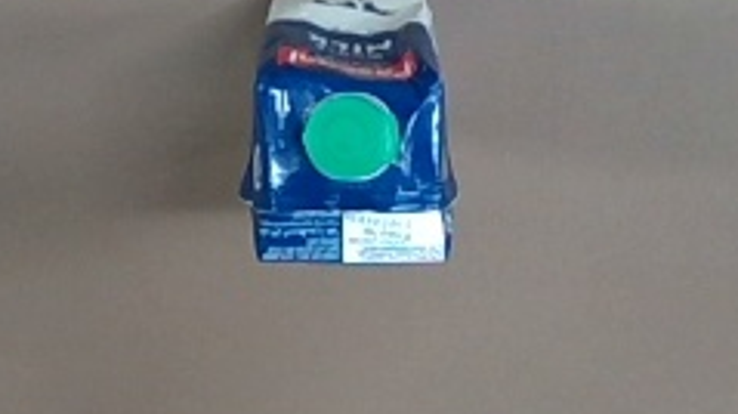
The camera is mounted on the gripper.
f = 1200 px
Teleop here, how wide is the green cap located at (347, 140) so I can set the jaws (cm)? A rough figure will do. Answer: 3
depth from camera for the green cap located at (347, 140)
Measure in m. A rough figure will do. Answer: 0.43
